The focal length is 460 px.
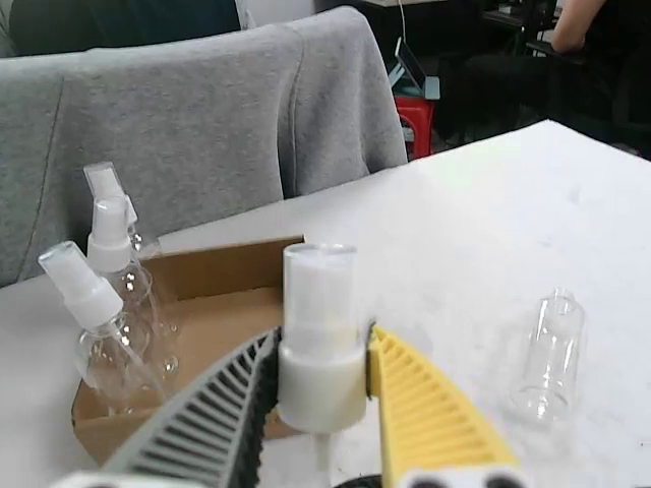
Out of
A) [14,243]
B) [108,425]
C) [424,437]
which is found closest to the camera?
[424,437]

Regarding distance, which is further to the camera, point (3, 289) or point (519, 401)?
point (3, 289)

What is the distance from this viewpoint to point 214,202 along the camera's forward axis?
1.718ft

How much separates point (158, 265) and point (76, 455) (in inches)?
6.32

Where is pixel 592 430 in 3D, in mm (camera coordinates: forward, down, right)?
(308, 124, 177)

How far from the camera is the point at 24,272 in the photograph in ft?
1.580

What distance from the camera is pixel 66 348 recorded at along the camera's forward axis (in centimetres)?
42.0

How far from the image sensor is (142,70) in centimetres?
41.0

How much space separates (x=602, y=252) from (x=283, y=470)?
1.176 ft

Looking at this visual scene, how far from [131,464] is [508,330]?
35.1 centimetres

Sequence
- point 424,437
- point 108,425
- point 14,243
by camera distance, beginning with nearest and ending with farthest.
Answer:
point 424,437 → point 108,425 → point 14,243

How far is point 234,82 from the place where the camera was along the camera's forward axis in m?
0.448

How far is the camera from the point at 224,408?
9.4cm

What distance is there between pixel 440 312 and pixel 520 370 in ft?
0.262

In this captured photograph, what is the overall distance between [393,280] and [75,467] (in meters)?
0.294

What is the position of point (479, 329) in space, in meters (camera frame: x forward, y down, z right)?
(0.382, 0.070, 0.126)

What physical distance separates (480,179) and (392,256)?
18.2 centimetres

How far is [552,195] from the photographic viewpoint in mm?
533

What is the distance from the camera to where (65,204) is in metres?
0.452

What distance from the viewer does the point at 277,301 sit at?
0.437 m

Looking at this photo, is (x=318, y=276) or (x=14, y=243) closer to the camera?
(x=318, y=276)

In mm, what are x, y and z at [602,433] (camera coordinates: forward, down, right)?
(305, 125, 183)
